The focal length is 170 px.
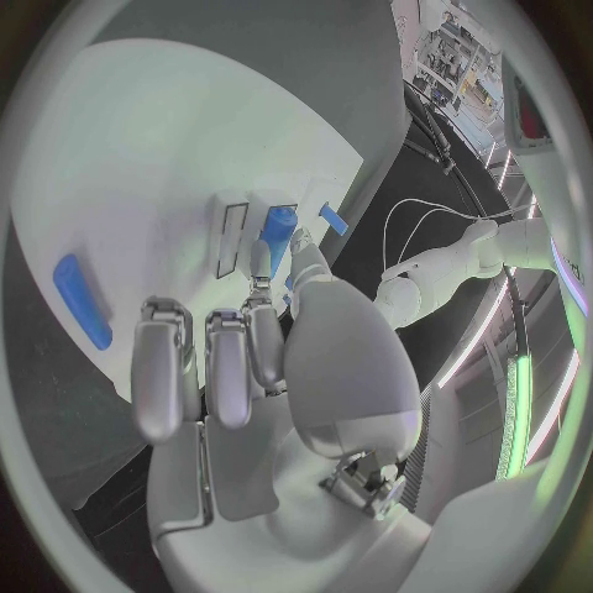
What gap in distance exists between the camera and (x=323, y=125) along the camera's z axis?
4.99 inches

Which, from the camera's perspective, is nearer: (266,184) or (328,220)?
(266,184)

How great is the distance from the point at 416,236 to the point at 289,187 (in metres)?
0.694

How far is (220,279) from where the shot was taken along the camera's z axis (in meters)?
0.156

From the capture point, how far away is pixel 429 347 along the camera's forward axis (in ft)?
2.692

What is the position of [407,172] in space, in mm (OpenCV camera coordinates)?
(476, -403, 515)

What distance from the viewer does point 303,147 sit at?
0.129 metres

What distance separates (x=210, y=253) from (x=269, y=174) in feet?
0.229

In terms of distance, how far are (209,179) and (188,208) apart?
0.019m

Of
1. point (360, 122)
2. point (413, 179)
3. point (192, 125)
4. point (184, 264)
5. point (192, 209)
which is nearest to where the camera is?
point (192, 125)

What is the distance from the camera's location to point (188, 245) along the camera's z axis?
3.98 inches

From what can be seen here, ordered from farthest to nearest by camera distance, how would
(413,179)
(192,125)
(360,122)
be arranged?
(413,179) → (360,122) → (192,125)

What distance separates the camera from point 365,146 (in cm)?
22.7

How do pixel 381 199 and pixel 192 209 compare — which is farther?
pixel 381 199

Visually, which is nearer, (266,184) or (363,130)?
(266,184)

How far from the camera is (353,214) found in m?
0.489

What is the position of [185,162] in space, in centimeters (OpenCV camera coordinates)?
(-5.4, -5.6, 6.7)

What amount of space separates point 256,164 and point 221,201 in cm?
3.5

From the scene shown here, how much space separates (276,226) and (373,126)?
247 mm

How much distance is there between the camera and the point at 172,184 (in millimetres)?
68

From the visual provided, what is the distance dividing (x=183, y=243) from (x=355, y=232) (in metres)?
0.748

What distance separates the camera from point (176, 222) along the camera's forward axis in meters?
0.083

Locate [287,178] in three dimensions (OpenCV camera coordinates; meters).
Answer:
(-0.003, -0.087, 0.141)
